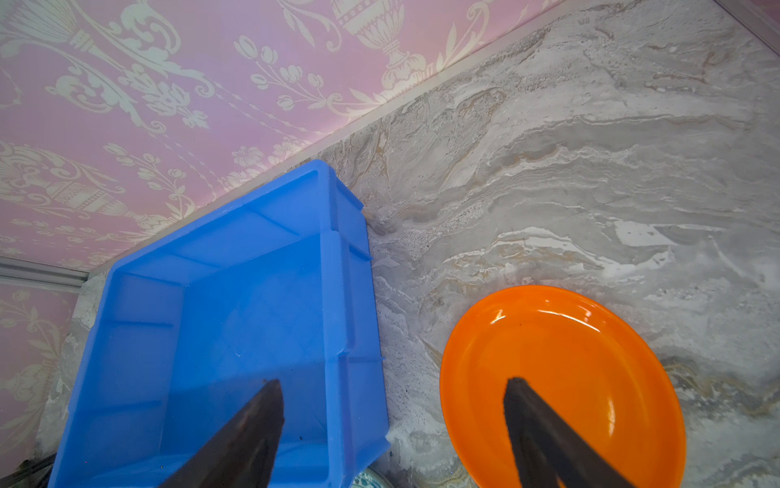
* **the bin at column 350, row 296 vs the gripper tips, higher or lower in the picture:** Higher.
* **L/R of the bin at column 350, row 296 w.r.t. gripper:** Left.
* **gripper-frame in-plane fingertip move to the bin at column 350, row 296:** Left 2.9 cm and down 4.4 cm.
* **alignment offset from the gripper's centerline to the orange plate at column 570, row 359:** Right 13.9 cm and down 8.5 cm.
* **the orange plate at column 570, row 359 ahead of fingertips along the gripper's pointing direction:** 8.6 cm.
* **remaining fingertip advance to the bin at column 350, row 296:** 10.7 cm.
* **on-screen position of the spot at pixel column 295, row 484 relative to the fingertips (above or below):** Below.
